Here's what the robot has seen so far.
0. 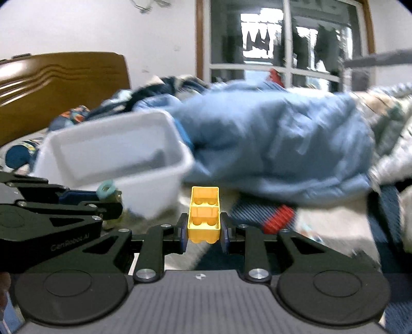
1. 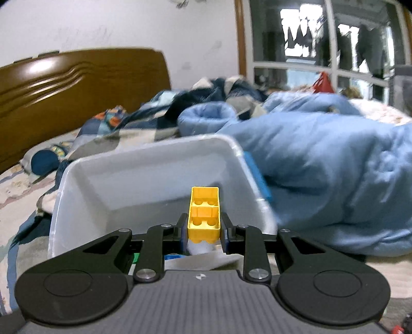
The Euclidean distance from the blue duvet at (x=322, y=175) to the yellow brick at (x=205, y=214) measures 0.187 meters.
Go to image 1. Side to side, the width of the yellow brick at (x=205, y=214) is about 0.022 meters.
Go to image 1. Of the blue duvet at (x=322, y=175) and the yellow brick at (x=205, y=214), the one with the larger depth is the blue duvet.
